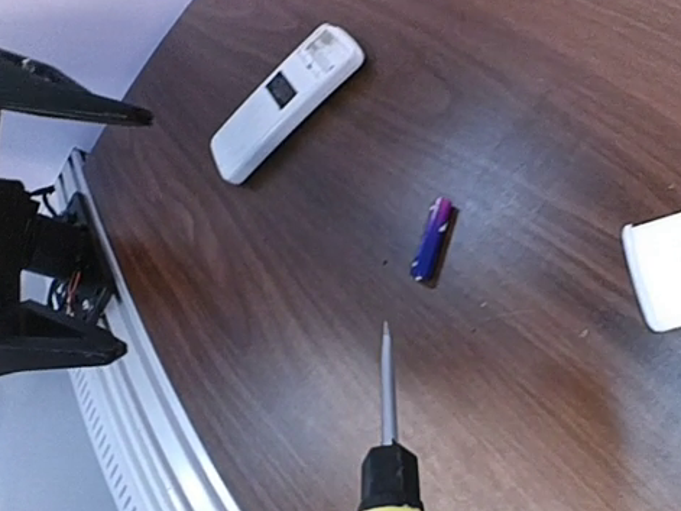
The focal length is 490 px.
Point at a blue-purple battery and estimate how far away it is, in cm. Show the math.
Location: (425, 262)
Endpoints: (420, 281), (444, 199)
Apparent span = sqrt((444 - 420)^2 + (281 - 199)^2) = 85 px
Actual span ≈ 4.4 cm
Depth = focal length * actual span / apparent span = 490 * 4.4 / 85 = 25.4 cm
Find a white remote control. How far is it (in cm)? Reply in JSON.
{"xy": [328, 57], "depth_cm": 30.5}
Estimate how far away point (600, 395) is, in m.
0.197
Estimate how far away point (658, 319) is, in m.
0.187
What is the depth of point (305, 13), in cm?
35.8
